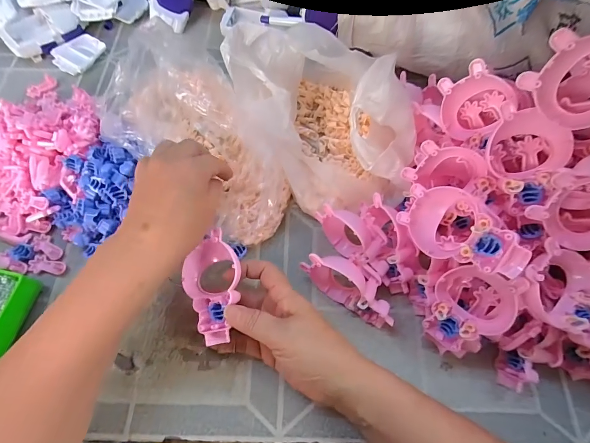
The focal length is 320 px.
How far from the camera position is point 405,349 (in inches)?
12.83

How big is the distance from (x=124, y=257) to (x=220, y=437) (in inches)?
7.39

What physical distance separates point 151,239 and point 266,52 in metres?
0.24

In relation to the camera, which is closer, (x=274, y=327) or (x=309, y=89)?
(x=274, y=327)

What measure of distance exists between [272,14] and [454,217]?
1.289 ft

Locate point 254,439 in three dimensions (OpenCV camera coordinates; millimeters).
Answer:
(-37, 199, 291)

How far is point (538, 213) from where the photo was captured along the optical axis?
0.798 ft

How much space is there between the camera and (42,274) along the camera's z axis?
347 mm

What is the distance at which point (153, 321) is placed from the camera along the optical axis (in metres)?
0.33

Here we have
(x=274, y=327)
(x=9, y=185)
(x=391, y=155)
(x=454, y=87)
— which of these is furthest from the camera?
(x=9, y=185)

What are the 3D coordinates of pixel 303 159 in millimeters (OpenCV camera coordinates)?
(10, -72, 371)

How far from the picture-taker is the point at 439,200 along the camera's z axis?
0.28 m

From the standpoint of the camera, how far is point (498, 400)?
0.30 meters

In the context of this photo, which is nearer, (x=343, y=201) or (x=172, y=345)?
(x=172, y=345)

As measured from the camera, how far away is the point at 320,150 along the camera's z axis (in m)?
0.41

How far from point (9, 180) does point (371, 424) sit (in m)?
0.46

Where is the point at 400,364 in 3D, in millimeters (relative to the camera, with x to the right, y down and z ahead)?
(105, 143, 318)

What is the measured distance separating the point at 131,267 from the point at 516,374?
347 millimetres

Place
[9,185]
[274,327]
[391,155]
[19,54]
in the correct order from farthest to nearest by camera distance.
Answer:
[19,54], [9,185], [391,155], [274,327]

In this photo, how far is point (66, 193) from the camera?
1.195 ft

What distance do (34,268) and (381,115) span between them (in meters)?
0.40

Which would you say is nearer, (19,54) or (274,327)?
(274,327)

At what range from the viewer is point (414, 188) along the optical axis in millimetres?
292
